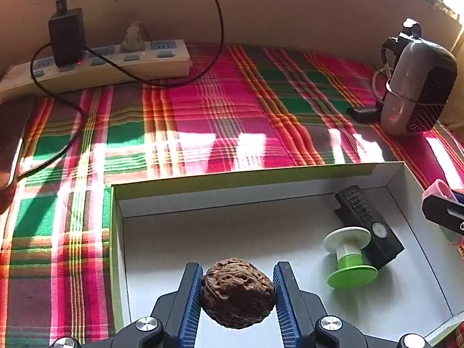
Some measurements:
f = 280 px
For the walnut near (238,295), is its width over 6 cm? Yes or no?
No.
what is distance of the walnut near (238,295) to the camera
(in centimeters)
Close to 10.2 cm.
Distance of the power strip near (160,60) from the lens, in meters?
I'd say 0.292 m.
